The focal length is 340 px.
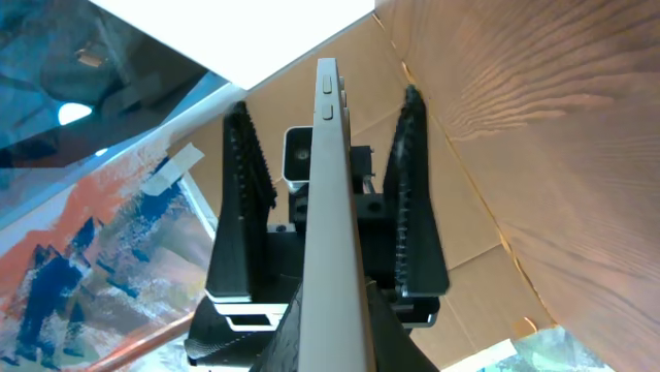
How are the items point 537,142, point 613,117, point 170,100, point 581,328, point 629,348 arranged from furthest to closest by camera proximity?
point 170,100, point 581,328, point 629,348, point 537,142, point 613,117

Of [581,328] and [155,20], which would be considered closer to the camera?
[155,20]

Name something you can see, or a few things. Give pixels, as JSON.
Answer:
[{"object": "phone", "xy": [332, 207]}]

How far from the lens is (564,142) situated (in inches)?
12.80

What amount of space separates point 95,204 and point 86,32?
1.630ft

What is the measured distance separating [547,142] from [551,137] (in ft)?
0.041

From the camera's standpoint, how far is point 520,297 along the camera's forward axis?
75.5 cm

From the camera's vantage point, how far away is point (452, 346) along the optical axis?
788 millimetres

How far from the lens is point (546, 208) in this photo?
44.9 cm

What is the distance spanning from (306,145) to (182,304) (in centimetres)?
77.8

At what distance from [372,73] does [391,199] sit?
2.073 ft

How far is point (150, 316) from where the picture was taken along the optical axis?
0.848 m

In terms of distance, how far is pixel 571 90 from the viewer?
275 millimetres

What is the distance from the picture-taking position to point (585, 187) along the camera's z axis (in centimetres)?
33.5

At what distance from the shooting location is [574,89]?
27.0cm

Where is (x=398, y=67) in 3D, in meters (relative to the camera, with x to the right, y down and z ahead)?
(0.158, -0.256, 0.734)

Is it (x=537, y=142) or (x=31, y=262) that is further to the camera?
(x=31, y=262)

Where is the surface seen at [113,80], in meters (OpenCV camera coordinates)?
(-0.423, -0.207, 0.658)
